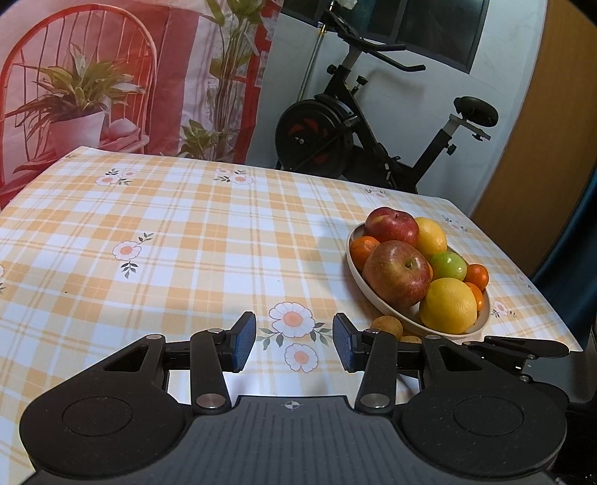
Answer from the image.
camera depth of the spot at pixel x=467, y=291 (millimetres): 228
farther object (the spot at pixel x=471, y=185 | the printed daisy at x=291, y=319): spot at pixel x=471, y=185
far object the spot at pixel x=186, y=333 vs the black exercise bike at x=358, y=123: black exercise bike at x=358, y=123
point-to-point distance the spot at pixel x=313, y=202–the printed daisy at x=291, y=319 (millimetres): 231
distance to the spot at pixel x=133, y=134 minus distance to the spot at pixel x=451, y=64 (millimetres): -482
